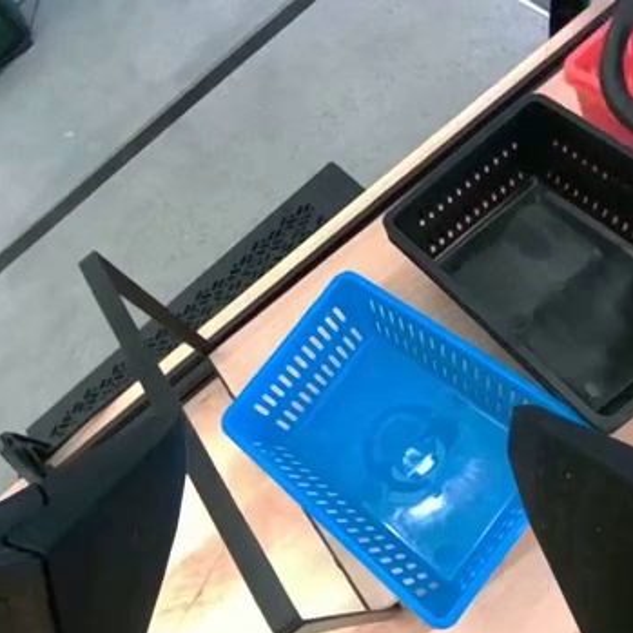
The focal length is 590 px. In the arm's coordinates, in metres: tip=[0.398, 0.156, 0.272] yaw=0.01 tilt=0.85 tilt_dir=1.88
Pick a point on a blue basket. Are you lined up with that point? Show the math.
Blue basket: at (405, 445)
Going straight down, the gripper lands at: (454, 555)
Offset right in the picture ≈ -0.020 m
Offset up in the picture ≈ 0.061 m
Picture right, in the arm's axes = (cos(yaw), sin(yaw)) = (cos(0.01), sin(0.01)) = (1.000, 0.010)
Picture up, in the arm's axes = (-sin(yaw), cos(yaw)) = (-0.010, 1.000)
Move = offset right × picture right + offset up × picture up = -0.020 × (1.000, 0.010) + 0.061 × (-0.010, 1.000) = (-0.021, 0.061) m
Goal = tip + move = (0.398, 0.156) + (-0.021, 0.061) = (0.377, 0.217) m
Distance to move = √((-0.021)² + 0.061²) = 0.065 m
Lined up (within 0.02 m)? 0.065 ≥ 0.02, so no
